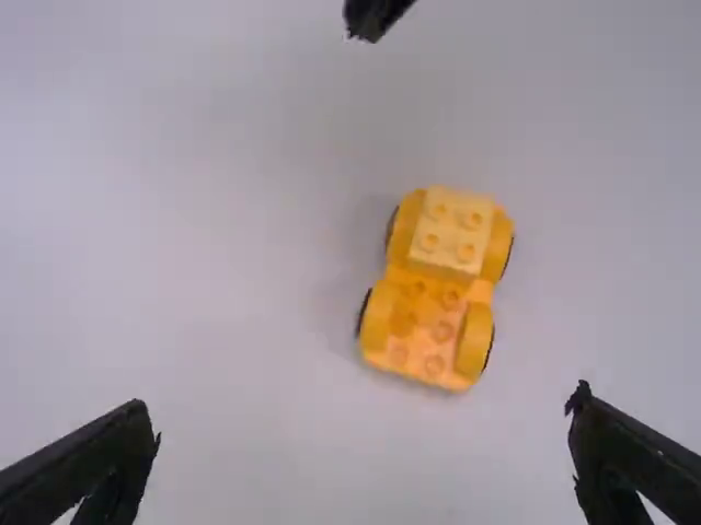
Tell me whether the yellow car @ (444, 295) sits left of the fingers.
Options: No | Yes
No
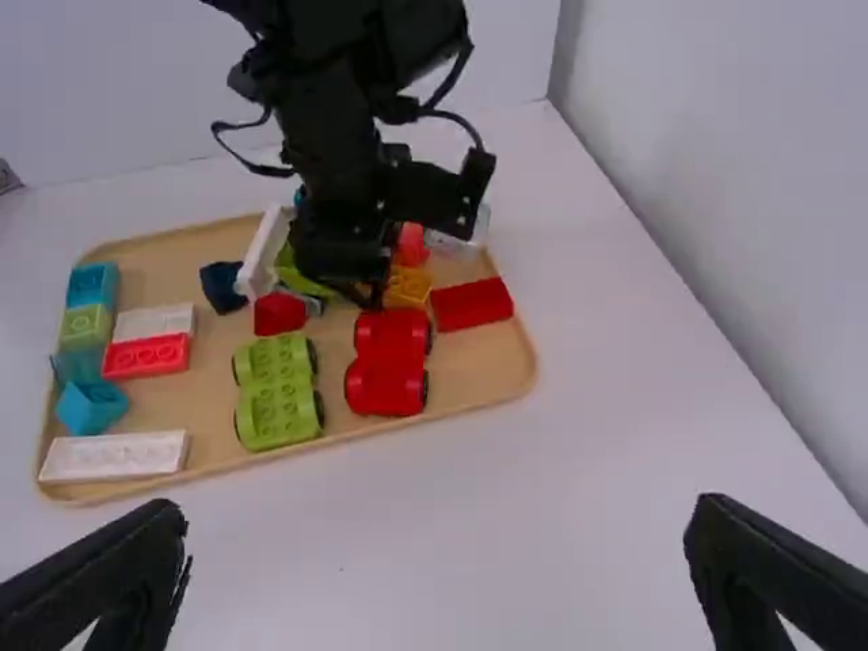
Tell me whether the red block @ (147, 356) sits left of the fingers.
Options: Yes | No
Yes
